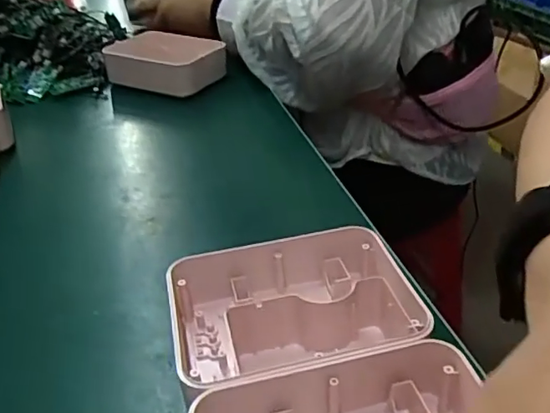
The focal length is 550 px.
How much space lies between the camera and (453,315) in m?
1.053

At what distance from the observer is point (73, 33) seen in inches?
27.08

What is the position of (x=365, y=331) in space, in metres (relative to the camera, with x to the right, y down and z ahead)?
(0.052, 0.072, 0.318)

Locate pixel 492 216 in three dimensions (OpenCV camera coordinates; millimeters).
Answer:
(382, 18, 968)

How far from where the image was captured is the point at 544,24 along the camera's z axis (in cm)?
194.3

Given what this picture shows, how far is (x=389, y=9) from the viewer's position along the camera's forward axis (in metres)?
0.556

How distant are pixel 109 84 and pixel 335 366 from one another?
51.9cm

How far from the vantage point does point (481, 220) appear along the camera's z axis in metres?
0.970

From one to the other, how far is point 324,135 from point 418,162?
15.1 centimetres

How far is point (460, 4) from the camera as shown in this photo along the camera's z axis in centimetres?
65.3

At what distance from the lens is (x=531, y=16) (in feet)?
6.528

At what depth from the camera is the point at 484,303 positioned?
1.042 metres

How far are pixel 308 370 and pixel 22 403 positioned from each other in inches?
18.75

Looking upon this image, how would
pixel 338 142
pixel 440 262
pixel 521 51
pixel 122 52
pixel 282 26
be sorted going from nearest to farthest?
pixel 282 26, pixel 122 52, pixel 338 142, pixel 440 262, pixel 521 51

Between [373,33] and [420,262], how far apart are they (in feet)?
1.838

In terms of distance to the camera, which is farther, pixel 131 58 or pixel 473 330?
pixel 473 330

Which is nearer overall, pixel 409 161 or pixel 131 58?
pixel 131 58

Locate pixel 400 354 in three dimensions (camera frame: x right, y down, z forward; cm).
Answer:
(5.9, 6.9, 26.0)

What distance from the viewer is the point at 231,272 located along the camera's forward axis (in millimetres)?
335

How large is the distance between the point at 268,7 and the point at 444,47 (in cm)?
22.6

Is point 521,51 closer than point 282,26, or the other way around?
point 282,26

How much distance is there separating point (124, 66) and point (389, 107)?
1.095ft

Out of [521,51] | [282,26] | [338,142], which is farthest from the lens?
[521,51]
